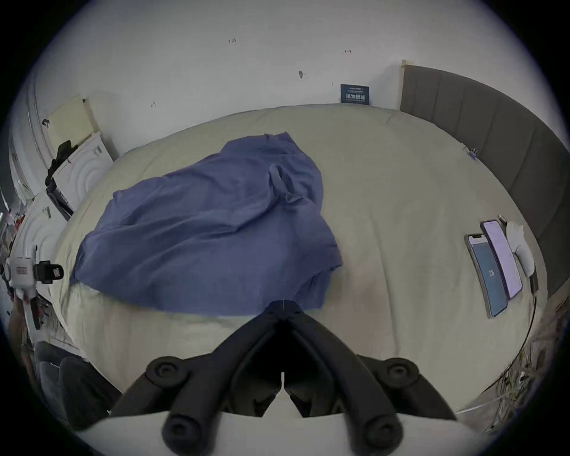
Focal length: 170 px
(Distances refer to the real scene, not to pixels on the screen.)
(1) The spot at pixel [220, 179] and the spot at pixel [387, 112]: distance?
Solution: approx. 80.5 cm
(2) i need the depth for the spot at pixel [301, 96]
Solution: approx. 77.2 cm
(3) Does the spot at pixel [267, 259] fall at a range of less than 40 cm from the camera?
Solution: yes
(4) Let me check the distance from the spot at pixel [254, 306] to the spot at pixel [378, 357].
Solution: approx. 13.5 cm
